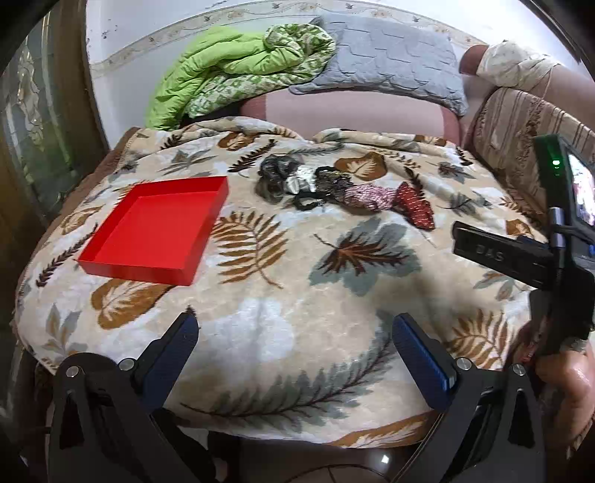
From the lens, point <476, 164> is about 22.1 in away.
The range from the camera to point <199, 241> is 11.9 in.
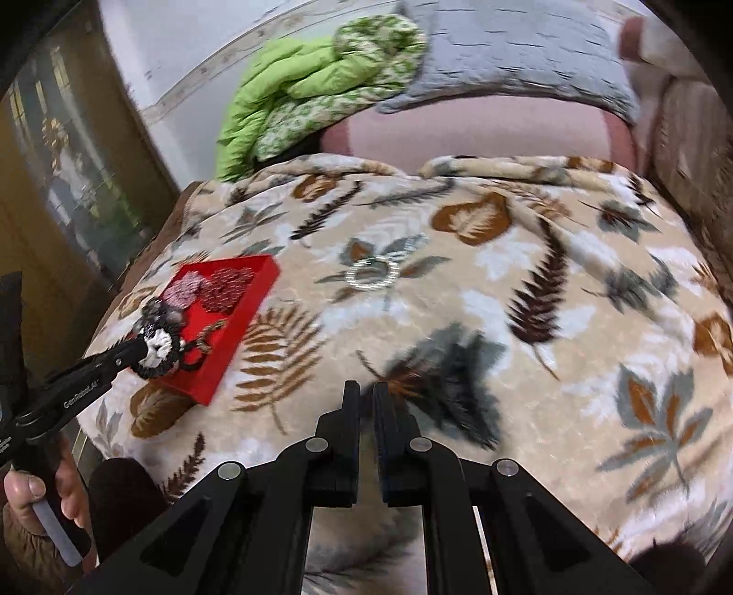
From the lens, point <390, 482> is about 2.7 in away.
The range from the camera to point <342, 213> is 19.4 in.
